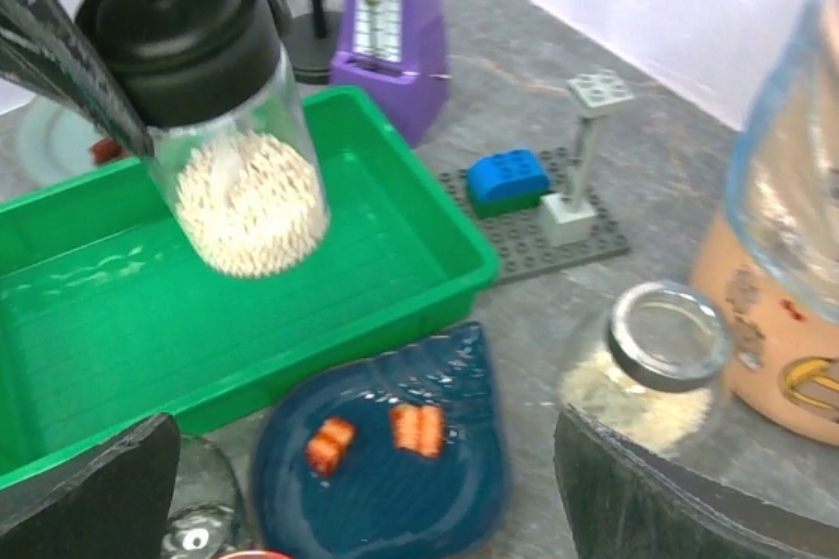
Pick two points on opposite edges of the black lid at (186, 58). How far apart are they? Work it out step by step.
True size ≈ 5.4 cm
Endpoints: (102, 58), (279, 58)
Apparent size = 279 − 102 = 177 px
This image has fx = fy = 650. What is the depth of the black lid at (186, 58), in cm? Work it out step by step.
Depth = focal length × true size ÷ apparent size = 650 × 5.4 ÷ 177 = 19.8 cm
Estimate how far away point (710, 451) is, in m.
0.440
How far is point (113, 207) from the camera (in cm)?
54.1
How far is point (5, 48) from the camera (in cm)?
19.6
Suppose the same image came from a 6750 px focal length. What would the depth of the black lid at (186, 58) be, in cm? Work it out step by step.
Depth = focal length × true size ÷ apparent size = 6750 × 5.4 ÷ 177 = 205.9 cm
